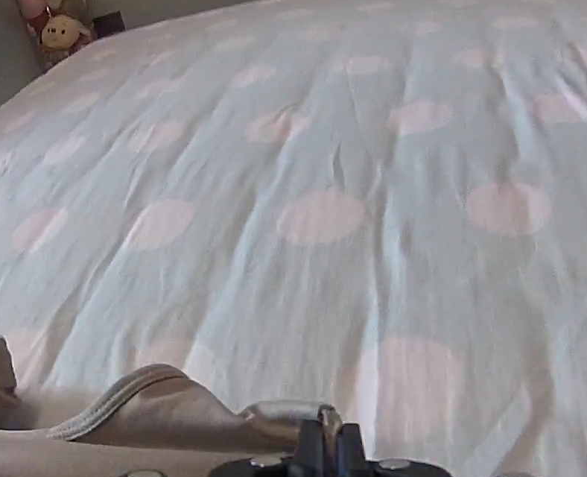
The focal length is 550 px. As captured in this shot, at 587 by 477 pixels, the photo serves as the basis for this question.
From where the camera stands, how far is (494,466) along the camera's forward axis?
249mm

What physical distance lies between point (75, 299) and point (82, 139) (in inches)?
14.00

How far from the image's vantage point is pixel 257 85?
0.718m

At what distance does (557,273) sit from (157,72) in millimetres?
738

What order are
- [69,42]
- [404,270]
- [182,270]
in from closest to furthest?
[404,270] < [182,270] < [69,42]

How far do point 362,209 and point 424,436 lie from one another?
0.713ft

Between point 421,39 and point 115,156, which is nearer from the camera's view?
point 115,156

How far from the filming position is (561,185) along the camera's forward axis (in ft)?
1.387

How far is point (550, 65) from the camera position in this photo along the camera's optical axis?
618 millimetres

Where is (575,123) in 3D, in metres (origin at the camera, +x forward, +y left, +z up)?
(0.494, -0.276, 0.121)

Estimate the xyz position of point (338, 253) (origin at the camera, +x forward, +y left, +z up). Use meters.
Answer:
(0.411, -0.033, -0.011)

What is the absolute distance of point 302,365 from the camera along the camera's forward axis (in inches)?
13.06

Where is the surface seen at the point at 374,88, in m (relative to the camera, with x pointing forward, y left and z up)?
(0.641, -0.093, 0.180)

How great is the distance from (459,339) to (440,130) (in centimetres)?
27.2

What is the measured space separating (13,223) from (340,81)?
0.427 metres

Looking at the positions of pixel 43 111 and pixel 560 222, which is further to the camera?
pixel 43 111

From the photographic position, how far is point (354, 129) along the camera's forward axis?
566mm

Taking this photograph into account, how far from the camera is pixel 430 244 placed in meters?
0.397

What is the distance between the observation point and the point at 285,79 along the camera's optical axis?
718 mm

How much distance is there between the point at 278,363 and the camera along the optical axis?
0.337 meters

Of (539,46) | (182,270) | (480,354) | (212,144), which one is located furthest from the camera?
(539,46)

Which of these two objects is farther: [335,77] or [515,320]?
[335,77]

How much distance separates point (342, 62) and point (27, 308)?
1.676ft
